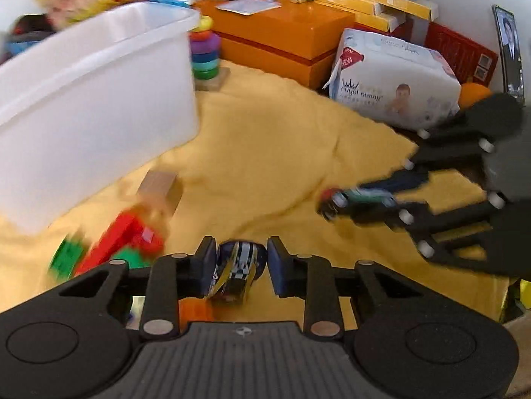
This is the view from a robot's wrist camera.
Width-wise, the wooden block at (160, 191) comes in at 4 centimeters.
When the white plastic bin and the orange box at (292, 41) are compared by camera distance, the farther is the orange box.
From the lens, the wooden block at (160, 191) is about 24 centimeters away.
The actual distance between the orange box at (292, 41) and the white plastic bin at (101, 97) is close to 26 centimeters.
